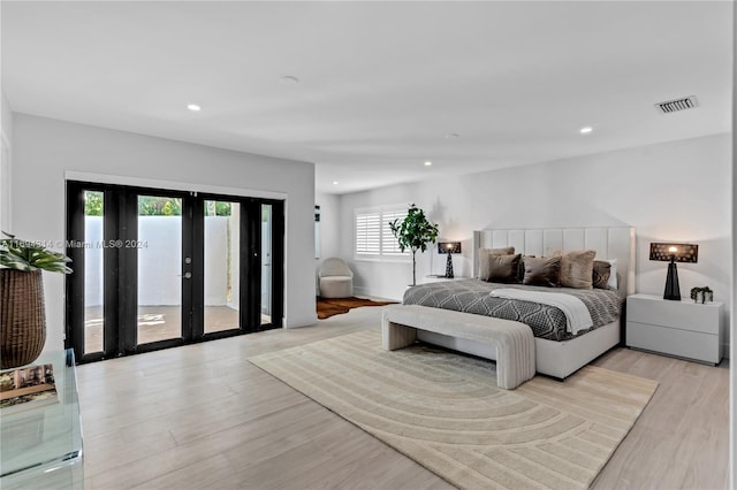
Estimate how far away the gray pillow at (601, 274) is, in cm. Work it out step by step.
Endpoints: (602, 260), (599, 288)
True size ~ 36.6 cm
Apparent size = sqrt((602 - 599)**2 + (288 - 260)**2) = 28 px
Focal length ~ 360 px
Depth = focal length * true size / apparent size = 360 * 36.6 / 28 = 470.6 cm
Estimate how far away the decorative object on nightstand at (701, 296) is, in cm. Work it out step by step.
Endpoints: (690, 294), (713, 294)
True size ~ 26.2 cm
Apparent size = 713 - 690 = 23 px
Depth = focal length * true size / apparent size = 360 * 26.2 / 23 = 410.1 cm
